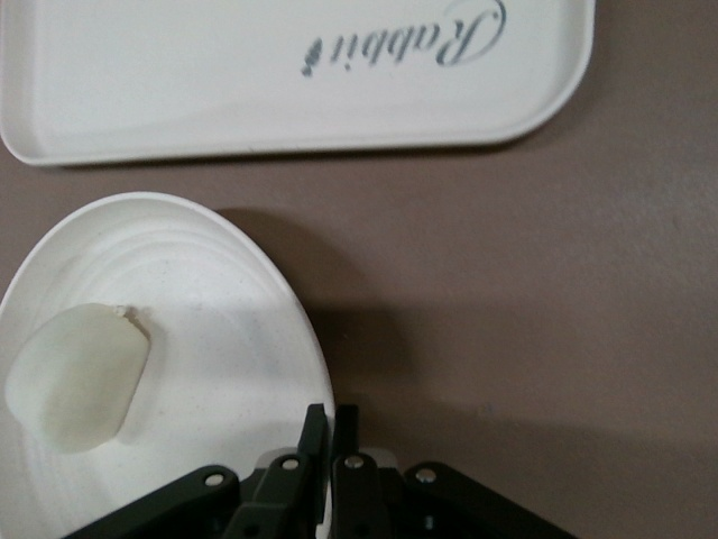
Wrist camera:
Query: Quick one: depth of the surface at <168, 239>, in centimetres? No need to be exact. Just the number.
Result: 19
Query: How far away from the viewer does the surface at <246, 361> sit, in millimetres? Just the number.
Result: 189
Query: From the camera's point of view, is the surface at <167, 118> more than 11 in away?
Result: No
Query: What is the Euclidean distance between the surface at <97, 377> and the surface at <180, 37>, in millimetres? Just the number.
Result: 166
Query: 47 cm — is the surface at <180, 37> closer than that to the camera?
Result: Yes
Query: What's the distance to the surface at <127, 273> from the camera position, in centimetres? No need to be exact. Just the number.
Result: 19
